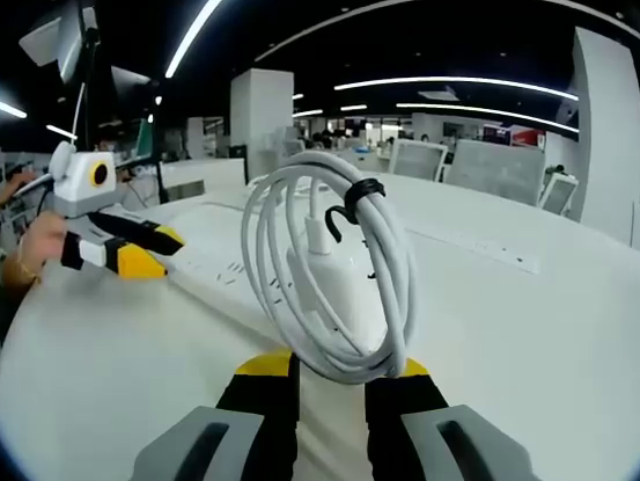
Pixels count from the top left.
* **sensor-to-socket bar at x=478, y=243 distance (centimetres):** 31.1
* **further back: the spot at x=262, y=365 or the spot at x=237, y=174:** spot at x=237, y=174
* **d(the socket bar at x=478, y=243, the spot at x=382, y=90) (centimetres):** 530.1
* **sensor-to-spot at x=382, y=90 distance (centimetres):** 441.5
* **camera-to-spot at x=491, y=310 distance (centimetres):** 17.7
* **the spot at x=513, y=305 range from camera (centimetres):** 17.7
